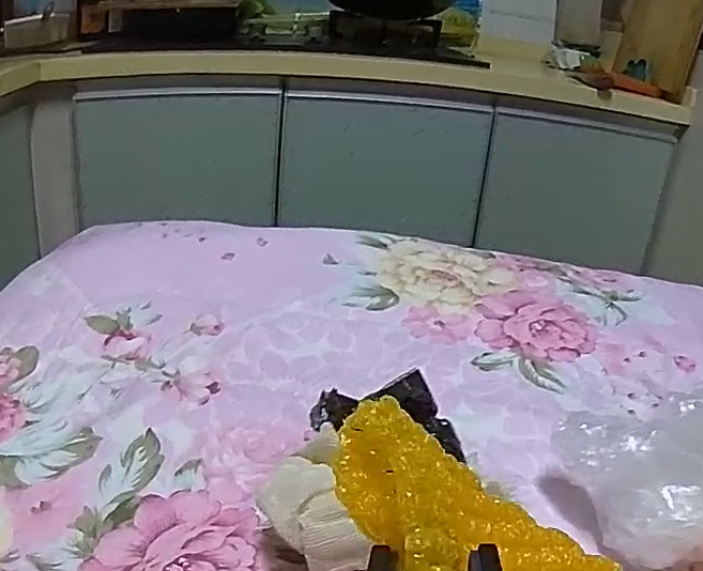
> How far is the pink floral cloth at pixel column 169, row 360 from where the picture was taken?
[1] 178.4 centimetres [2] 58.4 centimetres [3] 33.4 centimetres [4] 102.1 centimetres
3
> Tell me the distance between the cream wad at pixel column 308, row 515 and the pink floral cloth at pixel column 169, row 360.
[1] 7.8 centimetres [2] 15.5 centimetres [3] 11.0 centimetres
2
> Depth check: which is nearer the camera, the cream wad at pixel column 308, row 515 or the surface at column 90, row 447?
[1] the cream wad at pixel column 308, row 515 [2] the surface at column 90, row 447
1
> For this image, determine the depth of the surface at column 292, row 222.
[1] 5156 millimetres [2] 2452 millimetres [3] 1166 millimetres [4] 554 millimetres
3
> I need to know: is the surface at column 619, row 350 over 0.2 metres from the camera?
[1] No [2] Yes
2
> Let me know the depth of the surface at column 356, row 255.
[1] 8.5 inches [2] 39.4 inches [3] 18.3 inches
3
